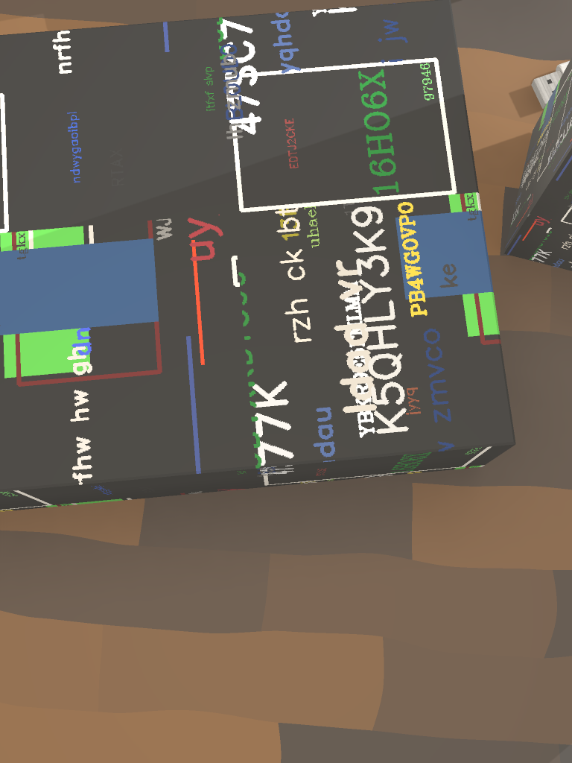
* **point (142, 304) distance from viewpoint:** 327 millimetres
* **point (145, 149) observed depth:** 339 millimetres
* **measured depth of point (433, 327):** 326 millimetres
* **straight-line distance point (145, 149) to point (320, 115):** 62 millimetres
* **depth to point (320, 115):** 343 millimetres
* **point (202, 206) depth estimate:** 335 millimetres
